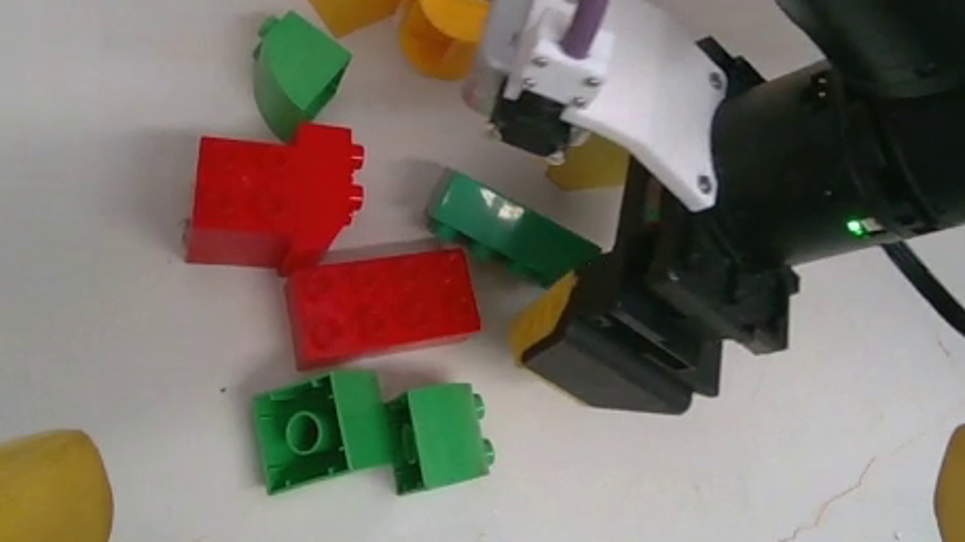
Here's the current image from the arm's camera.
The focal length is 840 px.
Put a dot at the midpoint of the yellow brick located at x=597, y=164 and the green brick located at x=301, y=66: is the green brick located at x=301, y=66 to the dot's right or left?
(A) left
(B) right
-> A
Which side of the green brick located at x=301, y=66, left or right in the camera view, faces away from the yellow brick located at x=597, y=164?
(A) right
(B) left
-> B
